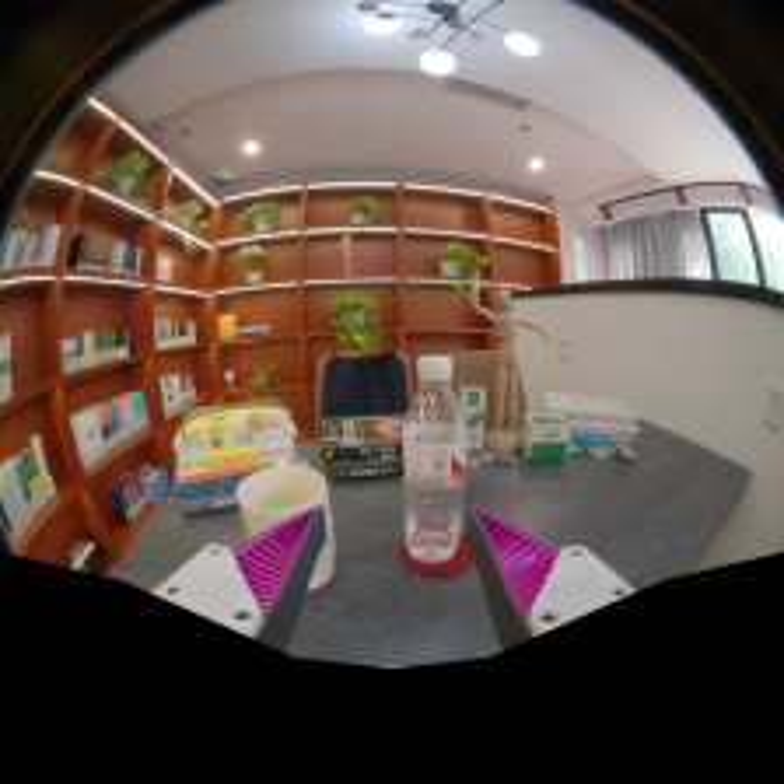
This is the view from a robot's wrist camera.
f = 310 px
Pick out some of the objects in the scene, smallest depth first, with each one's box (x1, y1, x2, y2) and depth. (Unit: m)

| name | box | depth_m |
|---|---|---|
| clear plastic water bottle | [402, 357, 466, 564] | 0.266 |
| white mug | [238, 466, 336, 592] | 0.290 |
| red round coaster | [402, 536, 472, 578] | 0.296 |
| green and white box | [522, 413, 570, 462] | 0.521 |
| green and white box | [458, 385, 486, 452] | 0.586 |
| wooden mannequin figure | [469, 280, 550, 452] | 0.614 |
| green potted plant | [175, 200, 203, 228] | 1.539 |
| green potted plant | [238, 200, 284, 231] | 2.020 |
| green potted plant | [231, 245, 266, 284] | 2.114 |
| green potted plant | [346, 196, 382, 228] | 2.148 |
| wooden bookshelf | [0, 102, 560, 574] | 2.163 |
| green potted plant | [329, 290, 382, 350] | 2.275 |
| green potted plant | [248, 364, 280, 399] | 2.392 |

